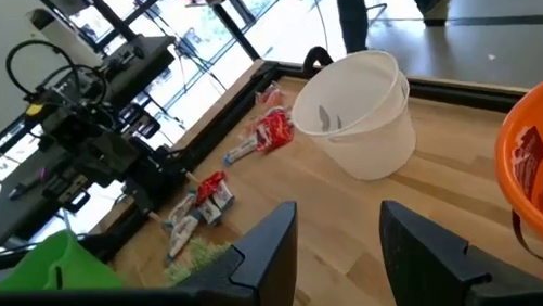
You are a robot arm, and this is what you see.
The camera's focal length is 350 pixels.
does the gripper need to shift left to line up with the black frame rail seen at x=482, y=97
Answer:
no
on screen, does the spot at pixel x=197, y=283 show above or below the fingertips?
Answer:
below
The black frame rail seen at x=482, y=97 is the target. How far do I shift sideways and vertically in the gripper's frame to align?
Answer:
right by 0.210 m / down by 0.032 m
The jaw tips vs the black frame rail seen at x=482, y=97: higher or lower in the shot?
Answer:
lower
